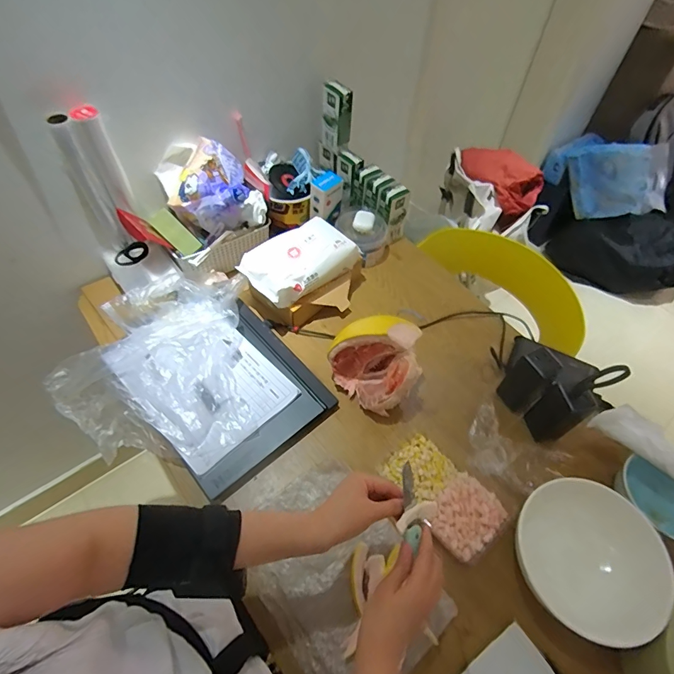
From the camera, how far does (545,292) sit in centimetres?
93.1

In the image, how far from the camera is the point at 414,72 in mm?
1059

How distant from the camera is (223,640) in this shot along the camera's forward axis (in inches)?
17.03

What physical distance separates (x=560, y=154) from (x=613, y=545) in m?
1.714

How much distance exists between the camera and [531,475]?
2.130 feet

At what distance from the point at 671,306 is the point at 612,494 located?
5.731 ft

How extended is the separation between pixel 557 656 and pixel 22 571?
2.081 ft

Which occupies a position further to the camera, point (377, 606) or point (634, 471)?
point (634, 471)

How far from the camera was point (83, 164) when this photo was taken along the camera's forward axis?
2.284ft

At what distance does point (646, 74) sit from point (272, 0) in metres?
1.708

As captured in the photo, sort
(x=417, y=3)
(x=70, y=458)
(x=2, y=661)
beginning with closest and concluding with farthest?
(x=2, y=661)
(x=417, y=3)
(x=70, y=458)

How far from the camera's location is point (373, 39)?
925 mm

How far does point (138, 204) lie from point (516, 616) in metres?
0.939

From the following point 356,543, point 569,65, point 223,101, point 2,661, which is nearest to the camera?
point 2,661

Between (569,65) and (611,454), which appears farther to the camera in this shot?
(569,65)

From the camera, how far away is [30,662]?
0.210 m

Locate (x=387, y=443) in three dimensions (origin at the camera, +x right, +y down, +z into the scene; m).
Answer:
(0.088, 0.183, 0.692)

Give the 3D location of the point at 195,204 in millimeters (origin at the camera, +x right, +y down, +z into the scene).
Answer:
(-265, -248, 779)

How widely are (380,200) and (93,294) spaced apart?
652 millimetres

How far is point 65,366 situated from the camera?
2.434ft

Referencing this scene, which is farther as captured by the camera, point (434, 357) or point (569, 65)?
point (569, 65)

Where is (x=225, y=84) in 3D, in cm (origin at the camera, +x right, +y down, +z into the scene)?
(-20.9, -47.4, 78.5)

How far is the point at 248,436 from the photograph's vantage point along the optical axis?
2.201ft
